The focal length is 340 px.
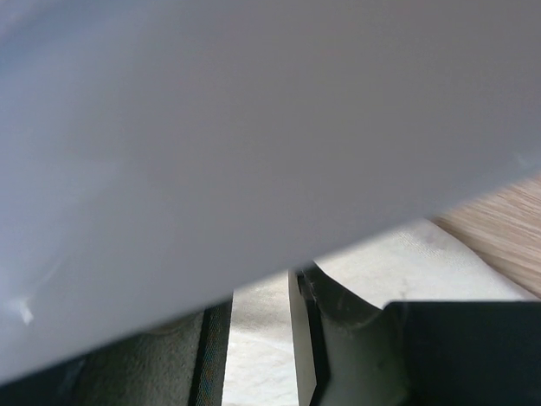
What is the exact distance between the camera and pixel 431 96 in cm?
12.1

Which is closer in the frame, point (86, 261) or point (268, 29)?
point (268, 29)

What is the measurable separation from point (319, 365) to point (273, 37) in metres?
0.10

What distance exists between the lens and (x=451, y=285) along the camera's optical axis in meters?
0.18

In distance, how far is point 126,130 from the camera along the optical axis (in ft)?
0.41

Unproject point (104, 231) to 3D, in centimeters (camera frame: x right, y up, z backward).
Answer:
(-7.5, -1.3, -15.2)

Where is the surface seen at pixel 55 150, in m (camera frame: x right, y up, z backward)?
(-0.081, 0.020, -0.127)

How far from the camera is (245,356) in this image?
21.7 centimetres

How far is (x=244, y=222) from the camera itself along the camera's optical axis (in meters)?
0.15

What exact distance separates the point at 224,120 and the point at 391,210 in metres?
0.08

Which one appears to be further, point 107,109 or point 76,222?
point 76,222

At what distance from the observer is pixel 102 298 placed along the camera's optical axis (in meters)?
0.17

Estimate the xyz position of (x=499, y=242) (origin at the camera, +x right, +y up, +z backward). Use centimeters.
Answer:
(11.5, -2.0, -16.8)

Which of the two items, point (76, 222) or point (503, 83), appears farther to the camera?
point (76, 222)

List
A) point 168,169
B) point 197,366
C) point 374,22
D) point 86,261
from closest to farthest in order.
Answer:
point 197,366, point 374,22, point 168,169, point 86,261

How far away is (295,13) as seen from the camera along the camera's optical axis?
0.11 meters

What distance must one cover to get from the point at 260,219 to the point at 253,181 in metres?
0.02

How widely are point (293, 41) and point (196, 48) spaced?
3.2 cm

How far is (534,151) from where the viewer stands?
139 mm

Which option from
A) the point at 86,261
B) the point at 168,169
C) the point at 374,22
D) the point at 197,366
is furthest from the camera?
the point at 86,261

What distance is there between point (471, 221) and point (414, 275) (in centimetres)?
4.1

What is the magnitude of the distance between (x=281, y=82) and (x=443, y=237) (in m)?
0.11

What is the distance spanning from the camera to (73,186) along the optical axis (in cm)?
13.7
